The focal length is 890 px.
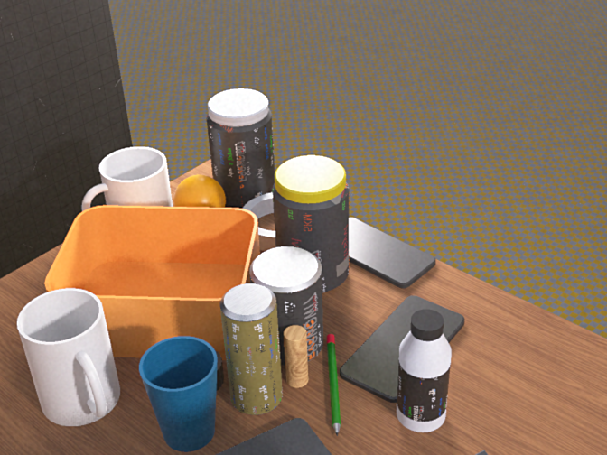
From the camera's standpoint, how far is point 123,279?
1072 mm

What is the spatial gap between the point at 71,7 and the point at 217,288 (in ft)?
1.652

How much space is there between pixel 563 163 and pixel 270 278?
211.6cm

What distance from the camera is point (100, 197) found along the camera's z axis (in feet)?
4.780

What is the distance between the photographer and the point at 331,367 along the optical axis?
3.059ft

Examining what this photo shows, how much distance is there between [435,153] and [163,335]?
206.3 cm

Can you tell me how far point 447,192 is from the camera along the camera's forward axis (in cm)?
270.2

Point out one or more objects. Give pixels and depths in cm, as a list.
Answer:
- ball (200, 192): 111.8 cm
- jar (241, 144): 112.7 cm
- bin (158, 268): 108.7 cm
- cylinder (295, 356): 89.6 cm

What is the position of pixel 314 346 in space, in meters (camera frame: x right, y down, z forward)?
(0.012, 0.126, 0.943)

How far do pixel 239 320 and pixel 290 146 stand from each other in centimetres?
216.5

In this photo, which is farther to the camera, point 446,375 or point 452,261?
point 452,261

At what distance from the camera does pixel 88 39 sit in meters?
1.320

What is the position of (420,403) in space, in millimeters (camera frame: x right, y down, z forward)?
(111, 168, 846)

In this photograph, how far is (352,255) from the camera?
1.086 meters

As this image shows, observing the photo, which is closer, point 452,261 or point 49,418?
point 49,418

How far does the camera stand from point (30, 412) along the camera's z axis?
908 mm

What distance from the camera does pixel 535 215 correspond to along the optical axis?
259.2 cm
